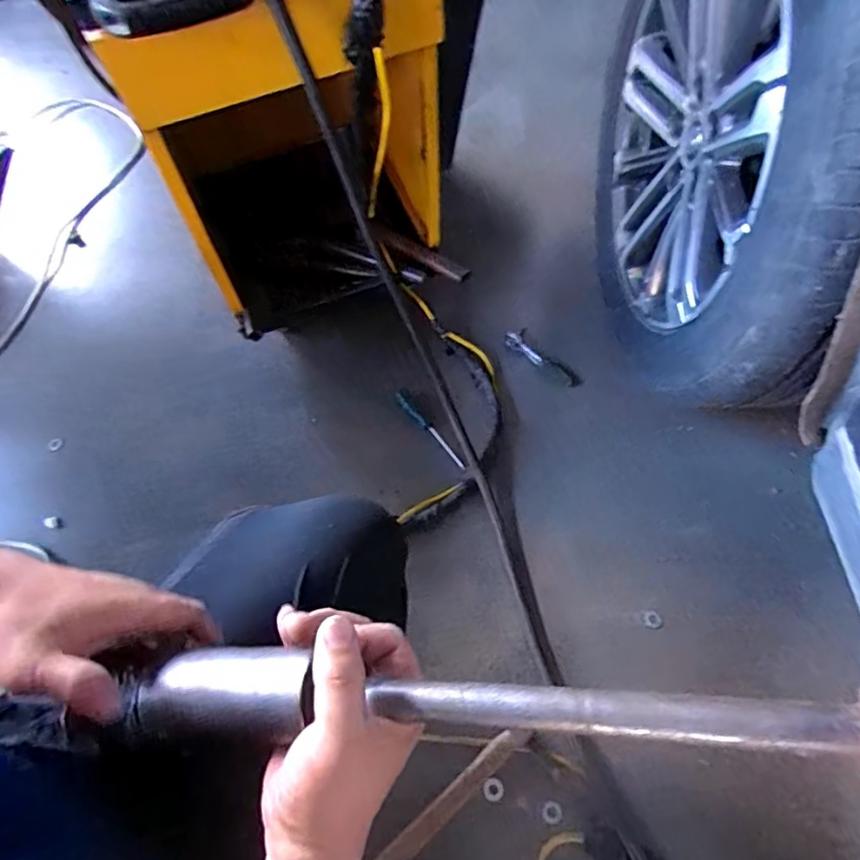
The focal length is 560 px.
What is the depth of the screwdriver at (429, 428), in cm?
96.5
